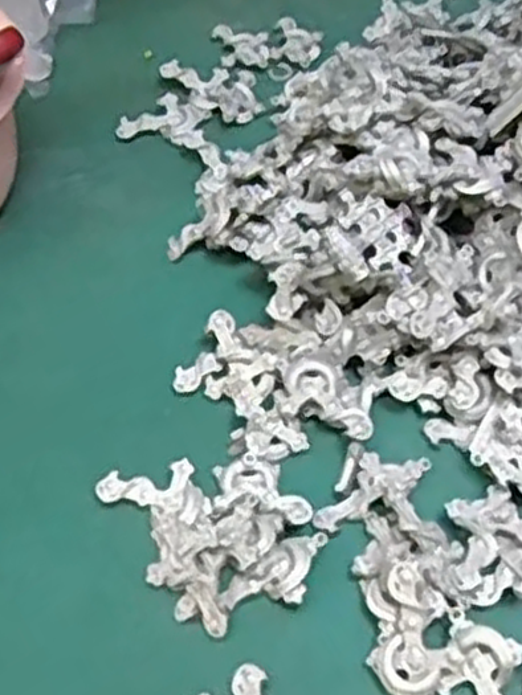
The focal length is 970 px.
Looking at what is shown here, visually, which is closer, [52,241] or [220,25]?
[52,241]

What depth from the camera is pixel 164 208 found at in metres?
0.510

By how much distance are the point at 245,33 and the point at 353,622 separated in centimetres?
37.4

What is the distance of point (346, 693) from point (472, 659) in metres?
0.046

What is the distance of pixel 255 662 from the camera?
363mm

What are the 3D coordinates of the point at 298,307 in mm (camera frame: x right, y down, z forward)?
(17, -18, 437)

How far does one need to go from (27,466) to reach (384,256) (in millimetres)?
173

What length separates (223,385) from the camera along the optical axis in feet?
1.423

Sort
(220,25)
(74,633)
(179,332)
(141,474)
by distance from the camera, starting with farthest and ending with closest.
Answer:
(220,25) → (179,332) → (141,474) → (74,633)

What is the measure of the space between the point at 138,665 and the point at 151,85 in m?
0.338

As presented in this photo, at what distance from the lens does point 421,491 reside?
400 millimetres

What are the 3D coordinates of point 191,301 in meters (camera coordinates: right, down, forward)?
(-0.033, -0.023, 0.473)

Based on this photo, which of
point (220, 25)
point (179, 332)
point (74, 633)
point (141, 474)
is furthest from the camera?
point (220, 25)

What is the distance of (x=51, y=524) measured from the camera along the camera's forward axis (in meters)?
0.398

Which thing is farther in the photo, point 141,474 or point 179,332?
point 179,332

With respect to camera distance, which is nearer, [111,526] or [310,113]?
[111,526]

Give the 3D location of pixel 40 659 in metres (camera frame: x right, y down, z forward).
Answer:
(-0.079, 0.111, 0.365)

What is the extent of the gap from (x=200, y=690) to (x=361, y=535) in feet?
0.273

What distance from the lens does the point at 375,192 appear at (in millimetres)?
422

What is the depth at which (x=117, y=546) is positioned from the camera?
1.297 ft

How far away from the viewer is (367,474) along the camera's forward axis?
1.321 feet

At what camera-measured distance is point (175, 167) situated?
0.529m

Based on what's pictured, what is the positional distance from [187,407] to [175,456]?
25mm
